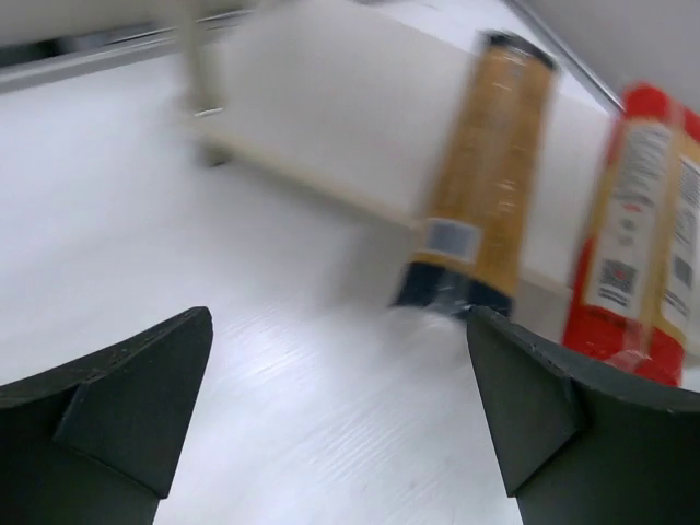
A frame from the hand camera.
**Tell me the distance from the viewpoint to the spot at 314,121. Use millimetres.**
343 mm

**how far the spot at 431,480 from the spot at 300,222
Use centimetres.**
23.3 cm

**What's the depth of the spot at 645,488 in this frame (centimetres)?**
6.2 cm

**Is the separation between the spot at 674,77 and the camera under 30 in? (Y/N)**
Y

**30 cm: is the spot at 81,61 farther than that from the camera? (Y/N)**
Y

